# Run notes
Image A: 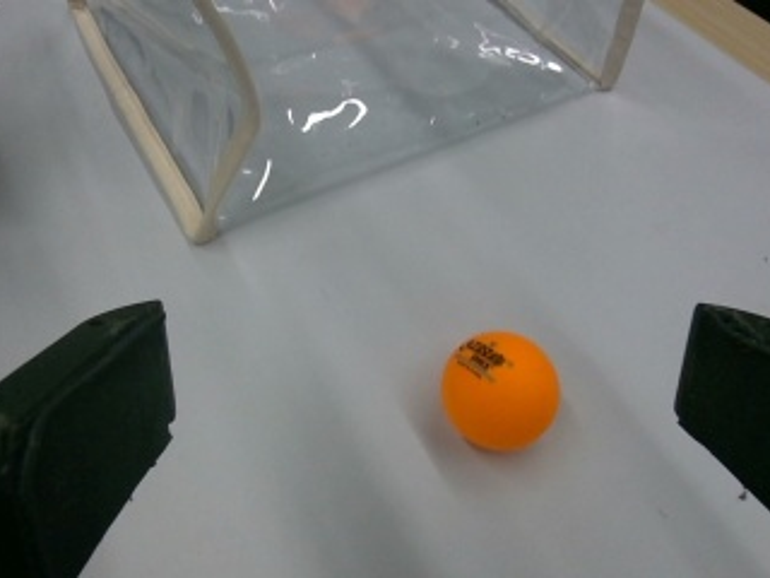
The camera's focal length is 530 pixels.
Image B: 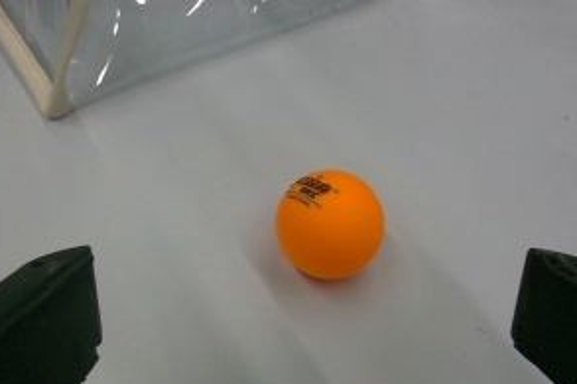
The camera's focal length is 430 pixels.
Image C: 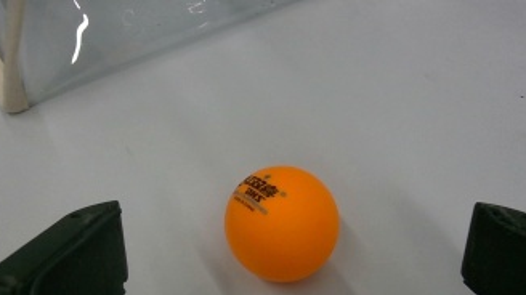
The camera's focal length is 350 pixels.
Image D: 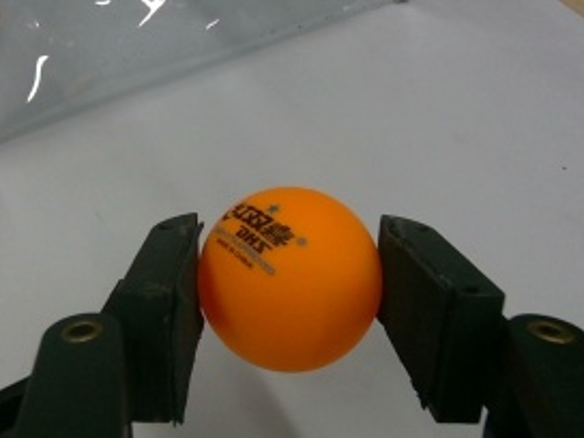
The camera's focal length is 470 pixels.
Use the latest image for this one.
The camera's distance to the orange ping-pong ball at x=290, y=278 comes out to 7.0 cm.
